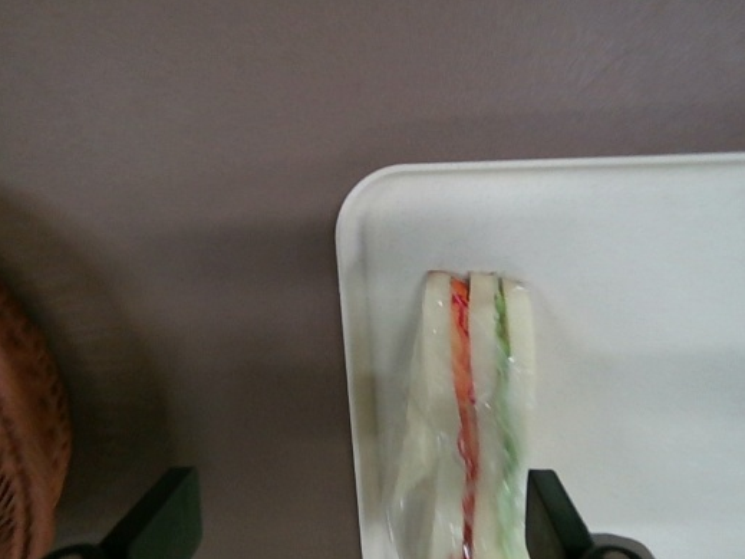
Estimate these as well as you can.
For alignment with the cream tray at (694, 305), how much vertical motion in the tool frame does the gripper need?

3.2 cm up

Sideways move to line up with the sandwich at (470, 449), please.

4.0 cm right

Need the left-right offset of the cream tray at (694, 305) wrt the fingertips.

14.7 cm right

How far in front of the tool tip does the sandwich at (470, 449) sit along the gripper's axis, ignoring sideways offset?

8.5 cm

How far forward is the cream tray at (694, 305), measured from the fingertips along where the gripper points?

10.3 cm

